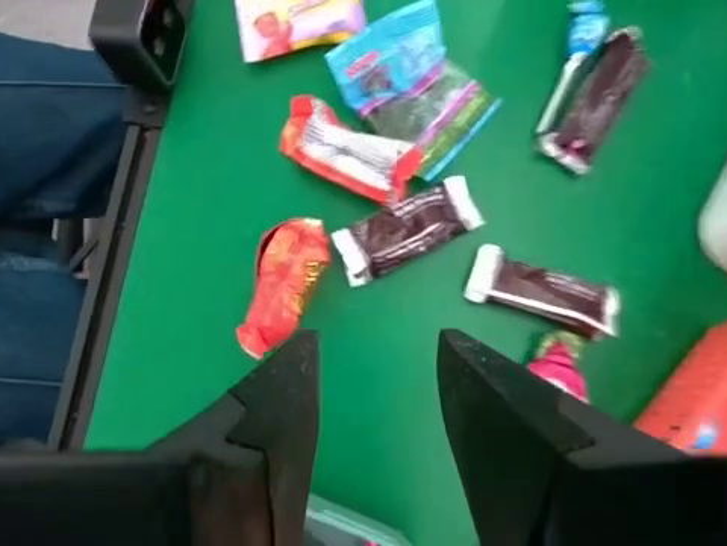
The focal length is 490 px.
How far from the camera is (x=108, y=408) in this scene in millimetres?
250

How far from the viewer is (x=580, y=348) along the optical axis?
0.875ft

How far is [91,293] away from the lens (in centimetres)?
26.0

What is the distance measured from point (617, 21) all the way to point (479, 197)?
0.458 feet

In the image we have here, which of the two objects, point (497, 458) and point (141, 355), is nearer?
point (497, 458)

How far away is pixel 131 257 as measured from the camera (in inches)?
10.38

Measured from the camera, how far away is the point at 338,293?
26.6 cm

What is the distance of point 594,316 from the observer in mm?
260

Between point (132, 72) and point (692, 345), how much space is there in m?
0.329

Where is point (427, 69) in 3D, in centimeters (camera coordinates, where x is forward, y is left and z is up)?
(27.5, -3.5, 11.3)

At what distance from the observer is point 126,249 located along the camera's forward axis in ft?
0.868

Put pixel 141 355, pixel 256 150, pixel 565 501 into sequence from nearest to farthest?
pixel 565 501 < pixel 141 355 < pixel 256 150

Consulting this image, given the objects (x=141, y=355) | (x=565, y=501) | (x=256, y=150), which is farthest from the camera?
(x=256, y=150)

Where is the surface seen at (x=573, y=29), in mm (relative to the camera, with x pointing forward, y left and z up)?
(287, -119, 139)

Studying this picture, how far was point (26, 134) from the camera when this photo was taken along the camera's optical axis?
0.338 m

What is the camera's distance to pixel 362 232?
260 mm

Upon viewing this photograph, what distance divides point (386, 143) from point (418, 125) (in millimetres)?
30

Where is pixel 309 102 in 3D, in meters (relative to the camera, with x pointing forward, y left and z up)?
(0.259, 0.029, 0.090)

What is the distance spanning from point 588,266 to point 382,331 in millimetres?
119

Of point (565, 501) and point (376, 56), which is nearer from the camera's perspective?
point (565, 501)

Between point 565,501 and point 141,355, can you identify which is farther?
point 141,355

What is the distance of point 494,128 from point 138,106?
0.669ft

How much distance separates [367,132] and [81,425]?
221 mm
